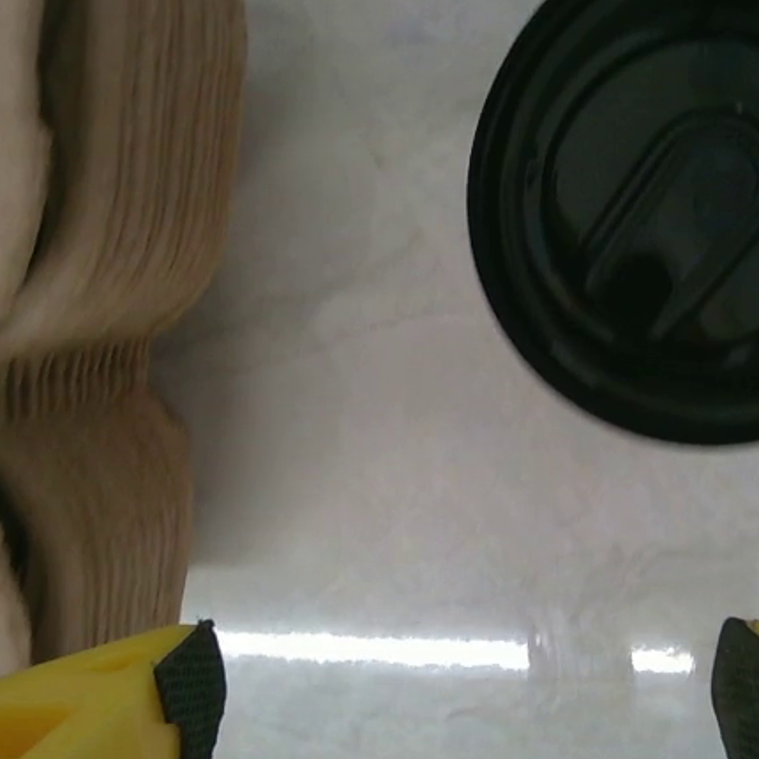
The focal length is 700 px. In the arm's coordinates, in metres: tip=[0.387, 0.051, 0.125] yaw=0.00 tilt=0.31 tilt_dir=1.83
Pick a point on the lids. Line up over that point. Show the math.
Lids: pixel (733, 203)
Going straight down, the gripper lands at: (496, 456)
Gap right in the picture ≈ 0.048 m
Gap up in the picture ≈ 0.065 m
Picture right, in the arm's axes = (cos(yaw), sin(yaw)) = (cos(0.00), sin(0.00)) = (1.000, 0.000)
Picture up, in the arm's axes = (-sin(yaw), cos(yaw)) = (0.000, 1.000)
Move = gap right * picture right + gap up * picture up = 0.048 * (1.000, 0.000) + 0.065 * (0.000, 1.000) = (0.048, 0.065) m
New position = tip + move = (0.387, 0.051) + (0.048, 0.065) = (0.435, 0.116) m
Distance to move = sqrt(0.048^2 + 0.065^2) = 0.081 m
Lined up before the move (within 0.02 m)? 0.081 >= 0.02, so no
